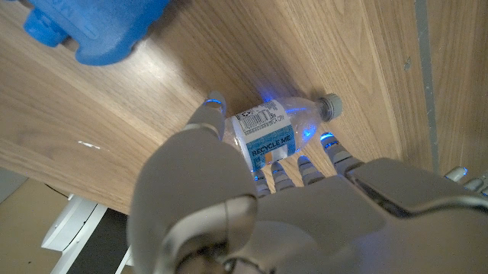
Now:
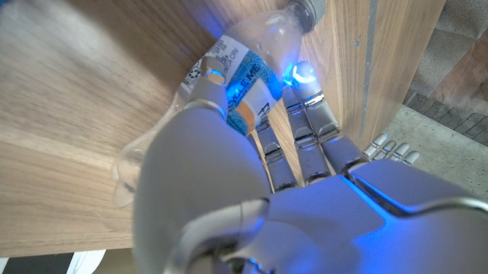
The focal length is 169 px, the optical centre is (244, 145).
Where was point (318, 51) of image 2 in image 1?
[356, 71]
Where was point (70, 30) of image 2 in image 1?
[166, 52]
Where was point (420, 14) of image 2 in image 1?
out of view
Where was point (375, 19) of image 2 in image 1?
[428, 40]
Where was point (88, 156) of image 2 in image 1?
[159, 138]
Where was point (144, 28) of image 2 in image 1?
[207, 51]
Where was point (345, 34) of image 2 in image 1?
[388, 56]
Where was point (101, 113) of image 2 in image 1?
[172, 107]
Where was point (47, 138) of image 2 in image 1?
[140, 120]
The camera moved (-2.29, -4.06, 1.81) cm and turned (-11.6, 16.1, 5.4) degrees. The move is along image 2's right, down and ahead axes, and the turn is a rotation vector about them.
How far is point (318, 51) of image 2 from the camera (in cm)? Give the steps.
In image 1: (356, 71)
Lens distortion: small, but non-square pixels can throw off triangulation
Depth ≈ 23.5 cm
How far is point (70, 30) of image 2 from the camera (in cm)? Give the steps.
In image 1: (166, 52)
Lens distortion: small, but non-square pixels can throw off triangulation
Depth ≈ 9.9 cm
